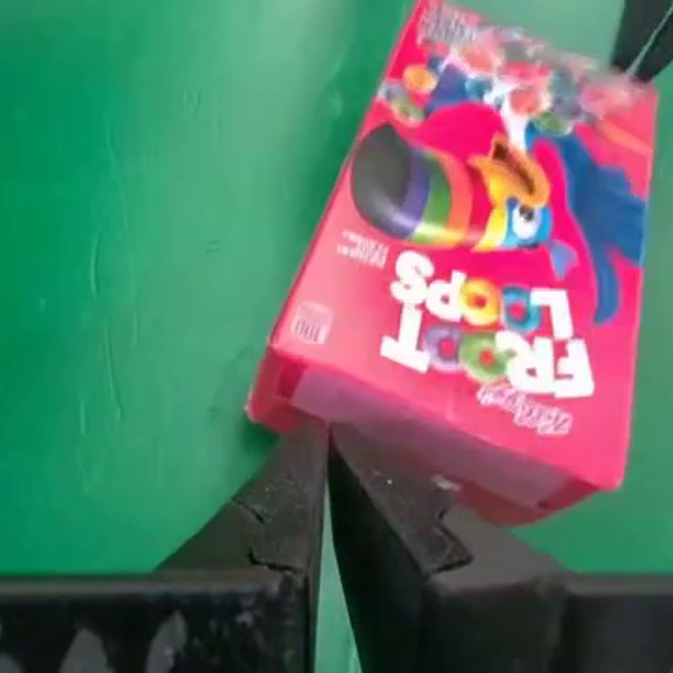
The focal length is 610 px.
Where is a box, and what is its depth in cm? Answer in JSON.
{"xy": [458, 328], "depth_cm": 11.6}
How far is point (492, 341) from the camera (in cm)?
11.6
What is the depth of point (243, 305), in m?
0.163
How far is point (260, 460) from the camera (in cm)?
14.6
